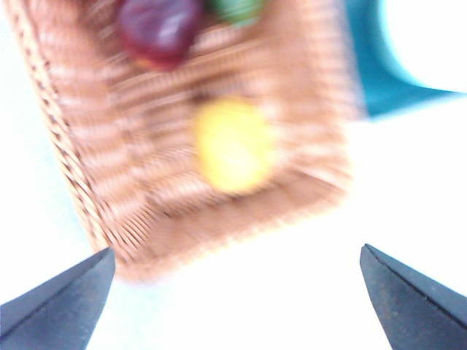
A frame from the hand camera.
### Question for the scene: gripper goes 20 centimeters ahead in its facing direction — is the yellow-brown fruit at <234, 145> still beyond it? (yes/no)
No

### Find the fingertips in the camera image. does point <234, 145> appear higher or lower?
Higher

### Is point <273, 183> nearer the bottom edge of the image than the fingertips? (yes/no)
No

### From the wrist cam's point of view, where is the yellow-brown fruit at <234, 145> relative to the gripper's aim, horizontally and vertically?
0.4 centimeters left / 1.1 centimeters up

